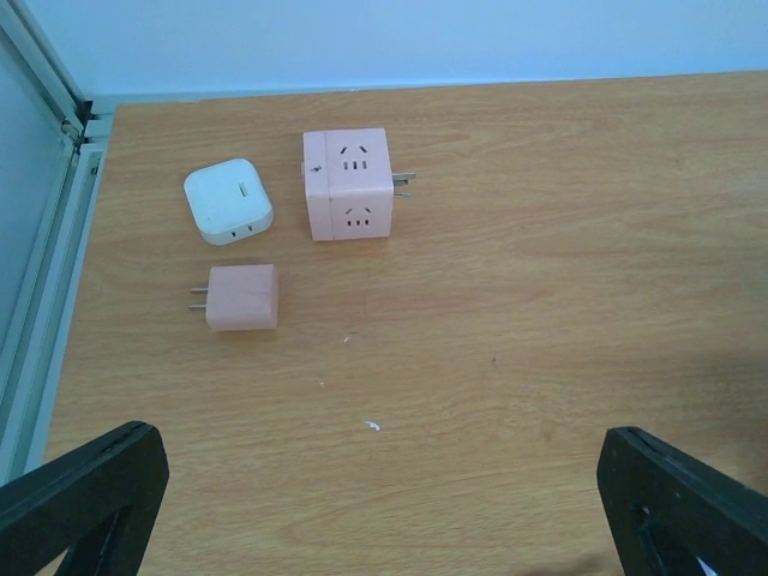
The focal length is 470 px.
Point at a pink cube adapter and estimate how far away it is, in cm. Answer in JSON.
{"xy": [346, 184], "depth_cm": 31.2}
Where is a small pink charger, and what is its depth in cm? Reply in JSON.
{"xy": [240, 297], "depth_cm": 30.6}
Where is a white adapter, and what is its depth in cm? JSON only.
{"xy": [228, 202], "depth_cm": 35.5}
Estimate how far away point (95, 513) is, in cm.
7.3
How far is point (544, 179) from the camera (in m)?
0.397
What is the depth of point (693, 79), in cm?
46.5
